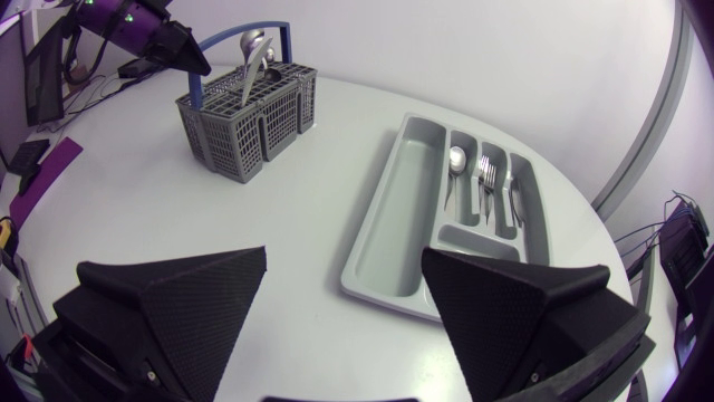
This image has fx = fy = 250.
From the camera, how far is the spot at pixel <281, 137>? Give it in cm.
41.7 centimetres

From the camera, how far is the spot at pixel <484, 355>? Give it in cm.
5.2 centimetres

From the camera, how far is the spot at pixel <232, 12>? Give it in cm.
62.6 centimetres

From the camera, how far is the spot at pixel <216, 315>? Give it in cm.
6.1 centimetres

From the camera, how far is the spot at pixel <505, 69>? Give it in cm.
52.5 centimetres

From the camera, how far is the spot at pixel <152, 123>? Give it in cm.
48.2 centimetres

